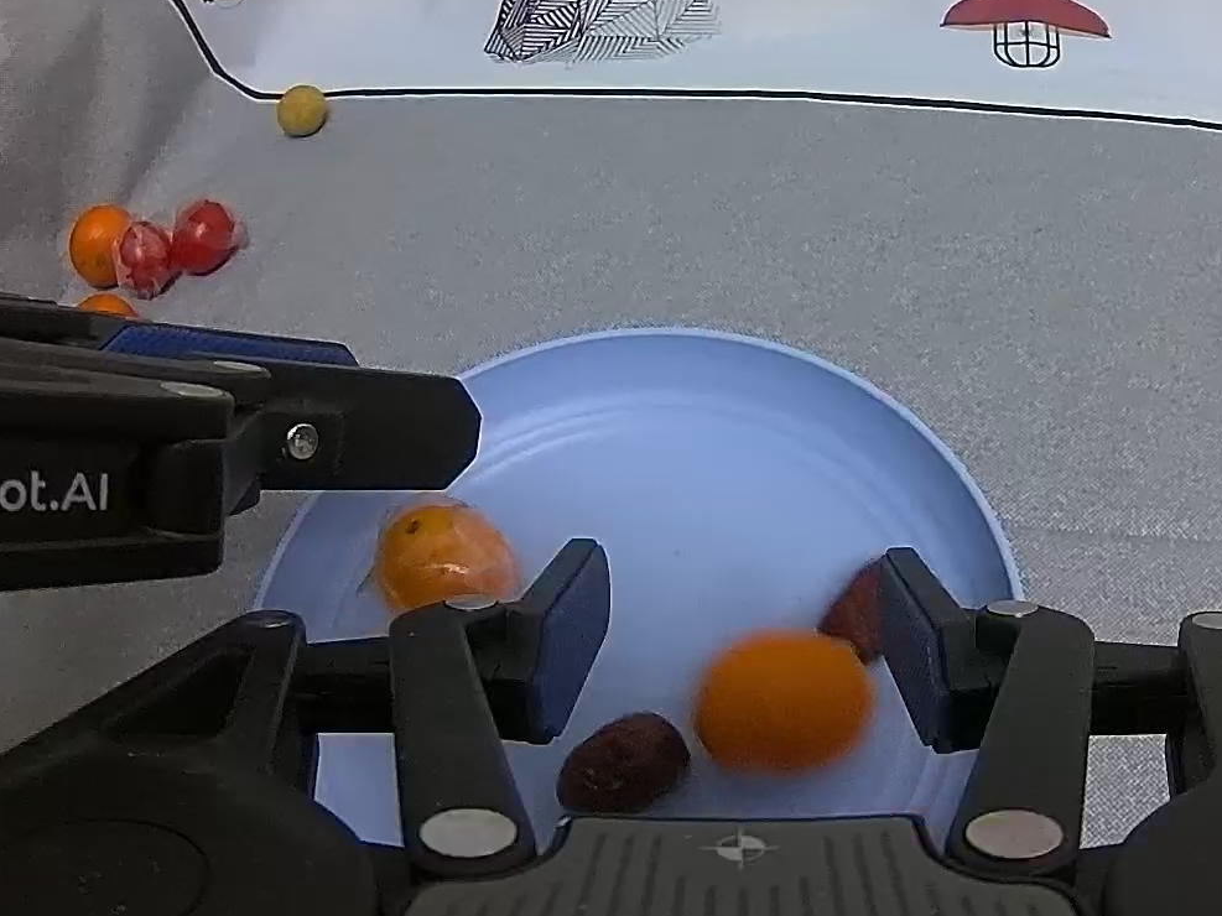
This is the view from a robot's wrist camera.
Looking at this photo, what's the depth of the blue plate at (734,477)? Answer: Around 25.9 cm.
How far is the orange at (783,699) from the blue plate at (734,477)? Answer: Around 7.6 cm.
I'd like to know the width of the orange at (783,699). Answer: Around 4.0 cm.
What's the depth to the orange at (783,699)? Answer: Around 19.7 cm.
